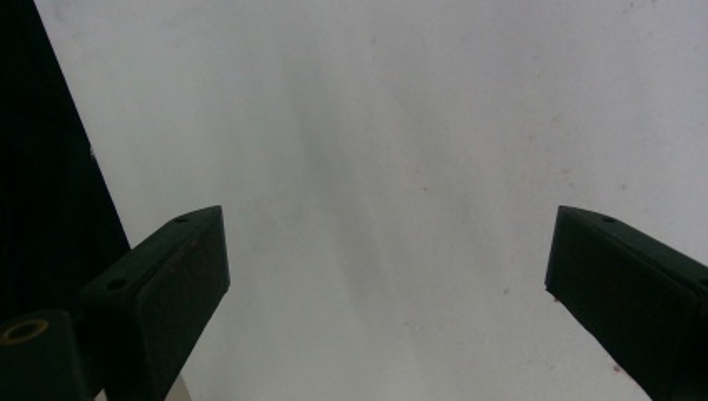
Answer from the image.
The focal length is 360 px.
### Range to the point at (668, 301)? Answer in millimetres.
61 mm

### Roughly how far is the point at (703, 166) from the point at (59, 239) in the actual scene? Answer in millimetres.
398 mm

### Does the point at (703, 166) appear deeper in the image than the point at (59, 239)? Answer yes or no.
no

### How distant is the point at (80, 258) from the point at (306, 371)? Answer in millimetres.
217 mm

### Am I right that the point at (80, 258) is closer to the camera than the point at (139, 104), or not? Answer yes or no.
no

